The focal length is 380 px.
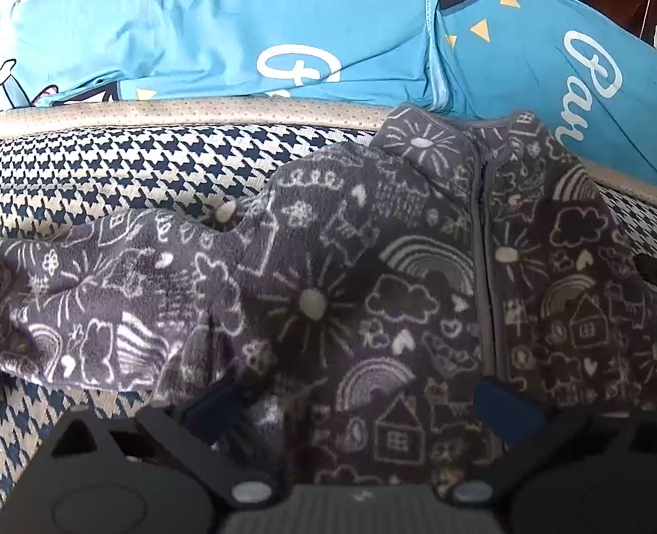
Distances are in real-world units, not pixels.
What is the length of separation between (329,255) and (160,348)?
0.317 feet

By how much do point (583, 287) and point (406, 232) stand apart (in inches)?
5.11

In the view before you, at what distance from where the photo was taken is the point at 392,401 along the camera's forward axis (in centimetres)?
17.8

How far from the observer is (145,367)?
166 mm

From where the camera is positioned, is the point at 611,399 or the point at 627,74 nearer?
the point at 611,399

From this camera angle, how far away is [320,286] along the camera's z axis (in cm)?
18.8

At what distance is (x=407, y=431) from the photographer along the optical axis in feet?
0.557

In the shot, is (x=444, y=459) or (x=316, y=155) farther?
(x=316, y=155)

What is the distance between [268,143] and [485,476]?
287mm

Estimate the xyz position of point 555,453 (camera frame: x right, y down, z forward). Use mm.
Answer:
(50, 41, 64)

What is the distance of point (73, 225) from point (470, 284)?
0.954 ft

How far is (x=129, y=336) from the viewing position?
16.5cm

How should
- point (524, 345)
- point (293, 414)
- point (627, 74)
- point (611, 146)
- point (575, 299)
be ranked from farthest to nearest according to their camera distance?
point (611, 146) → point (627, 74) → point (575, 299) → point (524, 345) → point (293, 414)

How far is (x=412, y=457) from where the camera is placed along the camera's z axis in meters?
0.162

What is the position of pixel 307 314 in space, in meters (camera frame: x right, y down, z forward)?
(-0.010, 0.023, 0.180)

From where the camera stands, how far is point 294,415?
0.160 m

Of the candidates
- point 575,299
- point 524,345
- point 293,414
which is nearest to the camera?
point 293,414

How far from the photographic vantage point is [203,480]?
0.062 metres

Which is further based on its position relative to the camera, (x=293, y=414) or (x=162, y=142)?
(x=162, y=142)

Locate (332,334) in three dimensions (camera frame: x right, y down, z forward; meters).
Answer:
(0.002, 0.034, 0.188)

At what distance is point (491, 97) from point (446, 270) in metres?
0.207

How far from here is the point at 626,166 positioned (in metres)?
0.320

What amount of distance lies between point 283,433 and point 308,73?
299 mm
